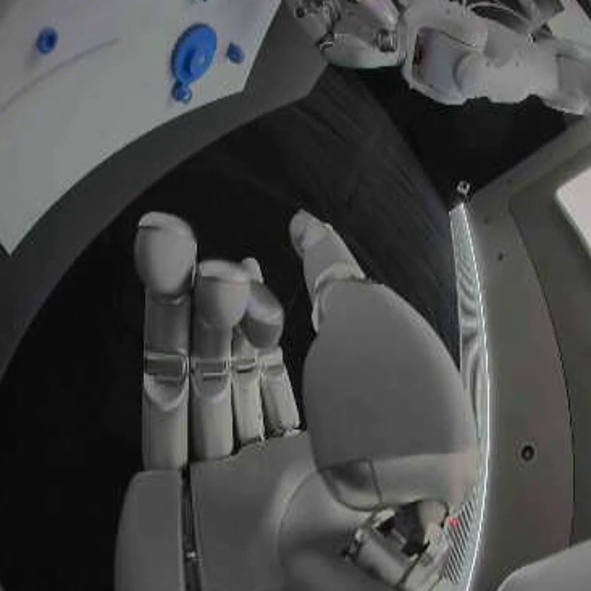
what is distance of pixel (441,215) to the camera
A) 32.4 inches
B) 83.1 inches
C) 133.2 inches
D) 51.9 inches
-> B
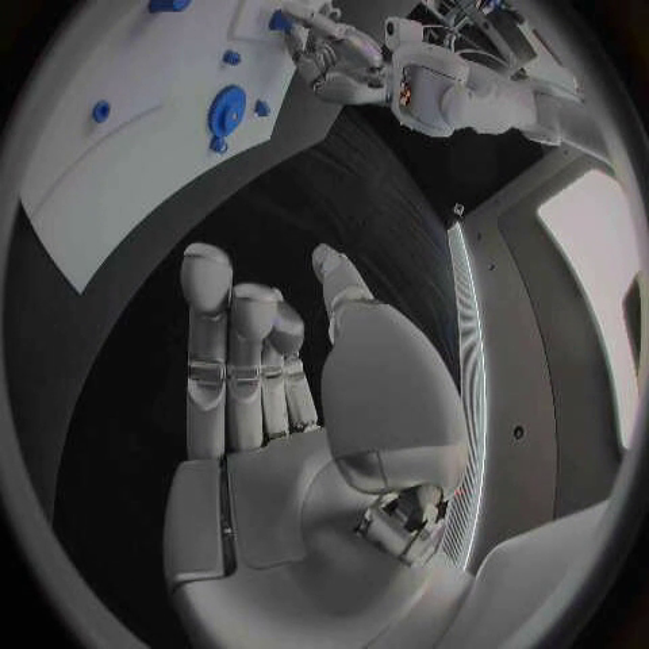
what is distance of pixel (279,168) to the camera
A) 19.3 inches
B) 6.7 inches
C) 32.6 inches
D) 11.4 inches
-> C
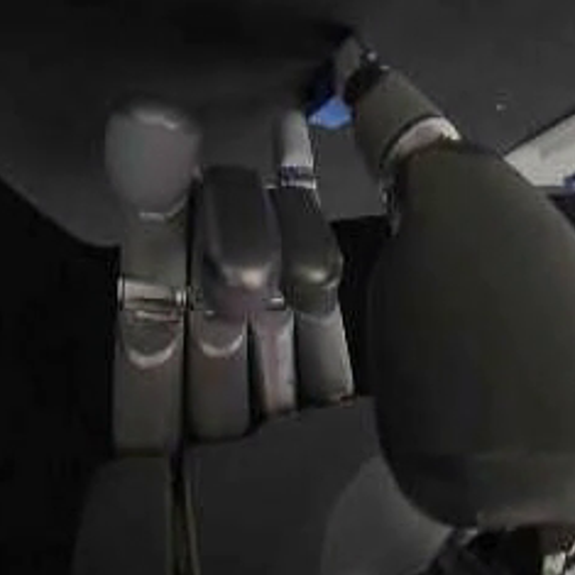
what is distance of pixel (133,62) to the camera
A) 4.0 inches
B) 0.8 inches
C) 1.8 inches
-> A
